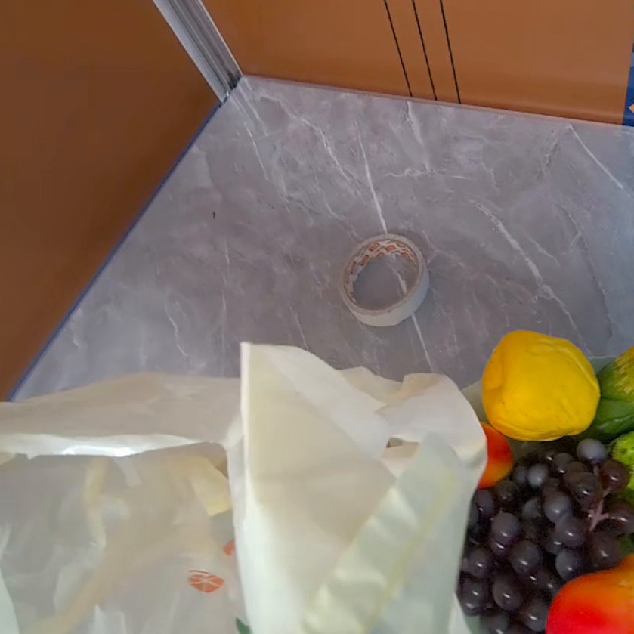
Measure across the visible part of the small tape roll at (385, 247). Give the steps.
Actual span ≈ 10.1 cm
Edge pixels: (385, 234), (385, 326)
Span in the image = 326 - 234 = 92 px
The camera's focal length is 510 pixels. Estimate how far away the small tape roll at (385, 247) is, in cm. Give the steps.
Distance = focal length * actual span / span in the image = 510 * 10.1 / 92 = 56.0 cm
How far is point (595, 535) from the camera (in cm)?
30.2
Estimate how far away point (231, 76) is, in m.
0.84
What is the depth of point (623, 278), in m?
0.48
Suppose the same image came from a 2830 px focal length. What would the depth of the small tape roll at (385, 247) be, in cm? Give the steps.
Distance = focal length * actual span / span in the image = 2830 * 10.1 / 92 = 310.7 cm
